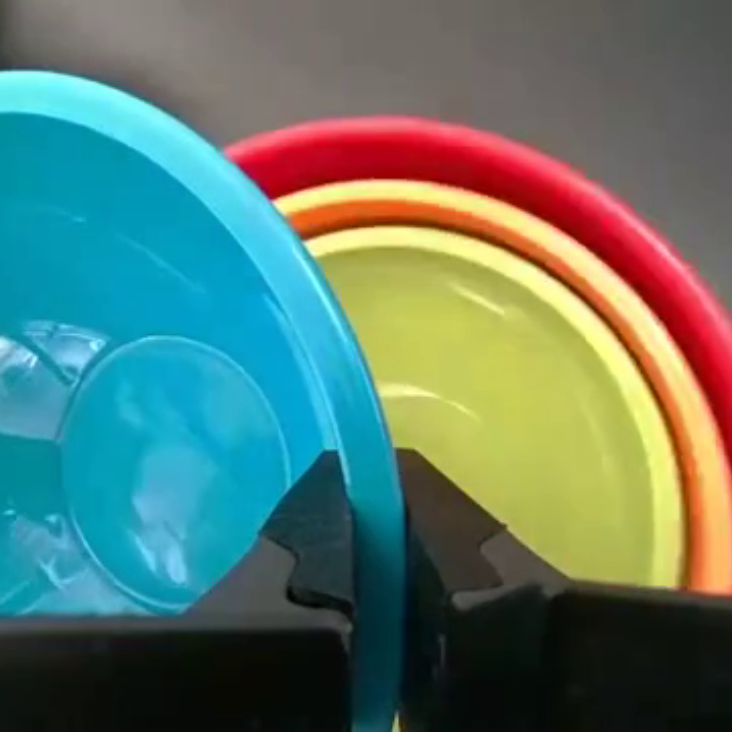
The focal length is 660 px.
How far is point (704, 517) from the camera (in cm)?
18.6
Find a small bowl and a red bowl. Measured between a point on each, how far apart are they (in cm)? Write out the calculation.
Small bowl: pixel (517, 399), depth ~ 23.2 cm
Red bowl: pixel (328, 151), depth ~ 24.6 cm
Offset in the image plane ~ 11.3 cm
Depth offset = 24.6 - 23.2 = 1.4 cm
Distance = sqrt(offset in the image plane**2 + depth offset**2) = sqrt(11.3**2 + 1.4**2) = 11.4 cm
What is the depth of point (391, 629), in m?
0.080
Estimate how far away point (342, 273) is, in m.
0.257
